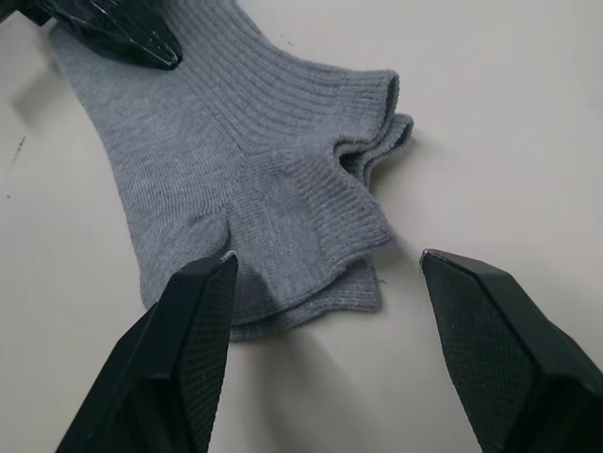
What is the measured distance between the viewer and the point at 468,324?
0.251 ft

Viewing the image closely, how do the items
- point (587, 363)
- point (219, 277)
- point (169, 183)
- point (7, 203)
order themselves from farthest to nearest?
point (7, 203)
point (169, 183)
point (219, 277)
point (587, 363)

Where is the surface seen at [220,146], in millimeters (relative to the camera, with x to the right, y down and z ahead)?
(-31, -30, 140)

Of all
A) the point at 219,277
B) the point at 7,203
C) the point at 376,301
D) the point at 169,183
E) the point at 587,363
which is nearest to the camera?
the point at 587,363

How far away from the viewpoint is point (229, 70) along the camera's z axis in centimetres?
15.4

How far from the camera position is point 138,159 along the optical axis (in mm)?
149

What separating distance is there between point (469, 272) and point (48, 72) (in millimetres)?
263

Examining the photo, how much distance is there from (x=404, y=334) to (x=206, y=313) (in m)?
0.064

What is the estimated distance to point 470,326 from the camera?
0.075 meters

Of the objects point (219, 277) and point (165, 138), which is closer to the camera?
point (219, 277)

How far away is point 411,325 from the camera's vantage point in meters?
0.110

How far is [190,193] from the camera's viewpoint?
13.3 cm

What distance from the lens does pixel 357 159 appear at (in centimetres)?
11.6

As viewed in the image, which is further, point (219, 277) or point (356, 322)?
point (356, 322)

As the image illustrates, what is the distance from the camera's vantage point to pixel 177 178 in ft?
0.454

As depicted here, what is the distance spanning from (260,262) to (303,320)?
0.073ft

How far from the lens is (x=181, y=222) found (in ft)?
0.424

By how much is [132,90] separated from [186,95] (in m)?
0.032

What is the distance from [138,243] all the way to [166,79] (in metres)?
0.081

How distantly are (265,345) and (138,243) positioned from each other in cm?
5.9

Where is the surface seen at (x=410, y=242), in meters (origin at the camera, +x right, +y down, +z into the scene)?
(0.034, 0.005, 0.113)

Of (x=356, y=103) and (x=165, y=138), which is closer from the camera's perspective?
(x=356, y=103)

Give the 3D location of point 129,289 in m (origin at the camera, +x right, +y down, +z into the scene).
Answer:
(-0.059, 0.022, 0.127)
